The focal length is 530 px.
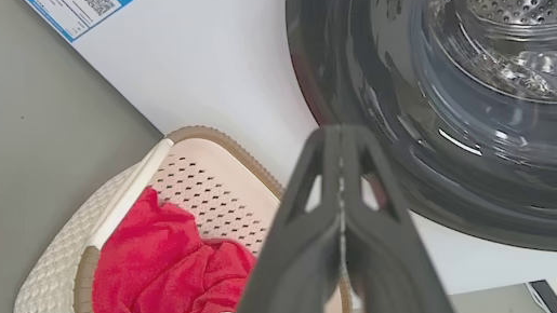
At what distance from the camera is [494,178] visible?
22.28 inches

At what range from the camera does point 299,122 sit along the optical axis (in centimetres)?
58.6

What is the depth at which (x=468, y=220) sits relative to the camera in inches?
23.53

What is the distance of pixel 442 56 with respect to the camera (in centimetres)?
50.9

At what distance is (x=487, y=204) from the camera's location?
1.914 ft

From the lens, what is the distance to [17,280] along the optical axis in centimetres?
52.4

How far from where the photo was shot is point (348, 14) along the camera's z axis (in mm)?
472

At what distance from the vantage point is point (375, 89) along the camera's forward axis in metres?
0.524
